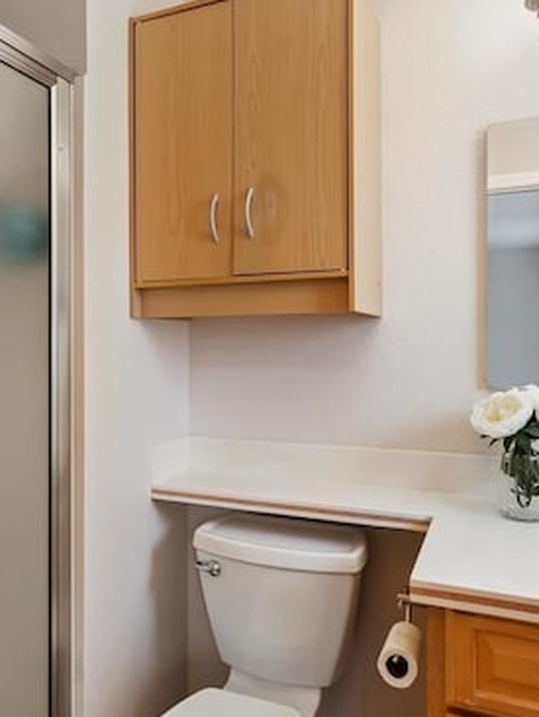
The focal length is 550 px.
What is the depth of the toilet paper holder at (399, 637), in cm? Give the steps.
Edge pixels: (409, 597), (381, 680)
Real span: about 16.6 cm
Span in the image = sqrt((409 - 381)^2 + (680 - 597)^2) = 88 px
Distance from the camera = focal length * real span / span in the image = 550 * 16.6 / 88 = 103.8 cm
